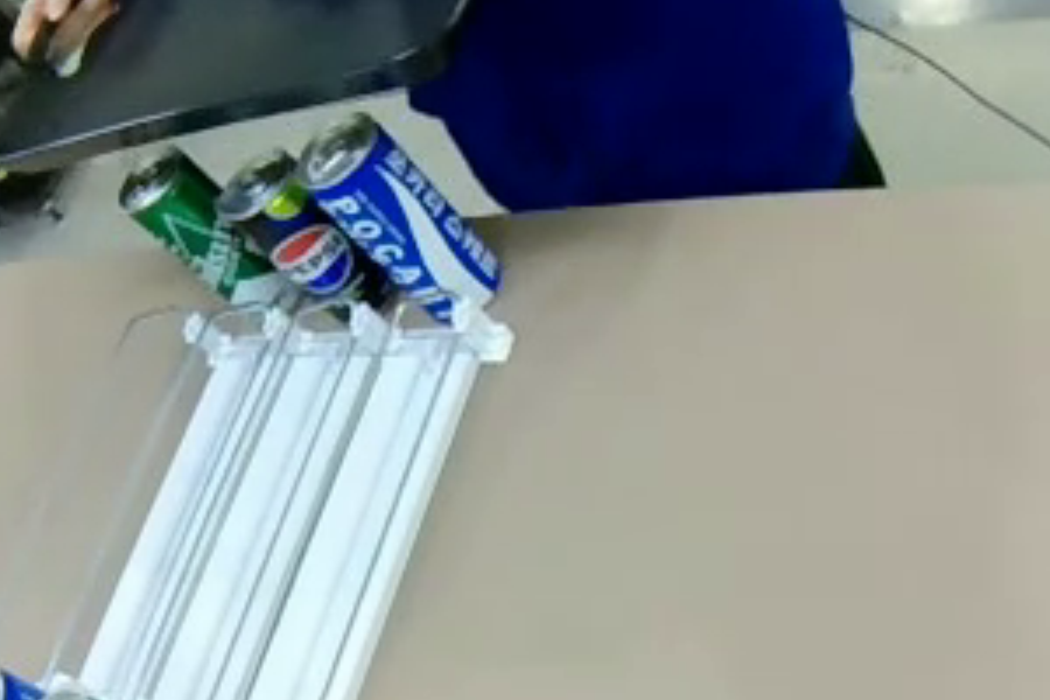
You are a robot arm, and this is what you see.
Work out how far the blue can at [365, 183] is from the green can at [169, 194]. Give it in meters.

0.158 meters

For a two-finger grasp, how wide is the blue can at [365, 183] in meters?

0.053 meters

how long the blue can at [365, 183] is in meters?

0.130 meters

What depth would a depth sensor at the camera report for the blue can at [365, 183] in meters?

0.649 meters

